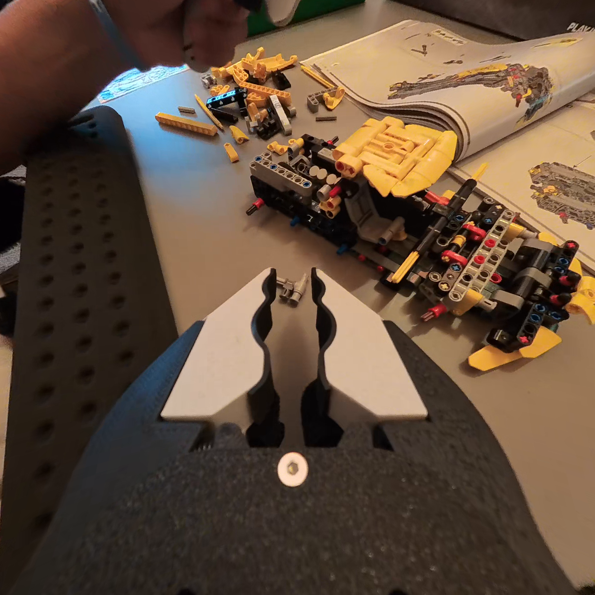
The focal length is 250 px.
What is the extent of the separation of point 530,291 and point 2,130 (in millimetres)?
453

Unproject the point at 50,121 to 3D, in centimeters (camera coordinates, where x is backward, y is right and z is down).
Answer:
(-25.2, -25.0, -17.8)

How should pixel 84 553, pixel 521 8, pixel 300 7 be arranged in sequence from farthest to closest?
pixel 300 7 → pixel 521 8 → pixel 84 553

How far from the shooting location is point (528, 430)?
0.452 feet

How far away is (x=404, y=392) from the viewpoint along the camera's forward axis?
68 millimetres

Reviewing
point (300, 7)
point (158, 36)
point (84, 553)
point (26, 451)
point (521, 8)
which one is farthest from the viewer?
point (300, 7)

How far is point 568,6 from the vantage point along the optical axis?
10.73 inches

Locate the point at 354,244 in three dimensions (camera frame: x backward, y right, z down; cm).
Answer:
(-19.1, 4.3, -4.0)

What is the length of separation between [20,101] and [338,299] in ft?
1.121

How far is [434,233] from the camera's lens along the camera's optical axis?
150 mm

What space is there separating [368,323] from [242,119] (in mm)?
310

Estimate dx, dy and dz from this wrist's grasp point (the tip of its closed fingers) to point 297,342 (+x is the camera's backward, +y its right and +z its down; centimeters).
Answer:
(-1.8, 0.1, 4.6)

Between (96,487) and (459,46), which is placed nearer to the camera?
(96,487)

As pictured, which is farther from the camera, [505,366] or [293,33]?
[293,33]

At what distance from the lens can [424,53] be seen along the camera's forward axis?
320 millimetres

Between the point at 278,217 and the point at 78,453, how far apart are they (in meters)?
0.204

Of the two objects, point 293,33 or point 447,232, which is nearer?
point 447,232

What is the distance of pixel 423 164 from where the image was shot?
14.4cm

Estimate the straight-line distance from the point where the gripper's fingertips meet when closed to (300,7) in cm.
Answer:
48.3

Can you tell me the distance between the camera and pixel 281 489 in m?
0.047

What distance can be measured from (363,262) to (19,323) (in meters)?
0.246

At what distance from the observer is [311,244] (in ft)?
0.675

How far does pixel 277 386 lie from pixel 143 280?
0.124 meters

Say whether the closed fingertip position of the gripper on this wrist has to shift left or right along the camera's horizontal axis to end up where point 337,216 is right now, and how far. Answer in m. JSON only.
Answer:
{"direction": "right", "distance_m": 0.030}

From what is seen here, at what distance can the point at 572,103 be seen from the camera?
250mm

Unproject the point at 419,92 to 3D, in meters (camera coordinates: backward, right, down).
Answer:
(-0.255, 0.124, -0.209)

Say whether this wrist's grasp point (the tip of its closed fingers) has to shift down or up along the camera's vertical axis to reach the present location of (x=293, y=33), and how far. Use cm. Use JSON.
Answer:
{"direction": "up", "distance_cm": 38.8}
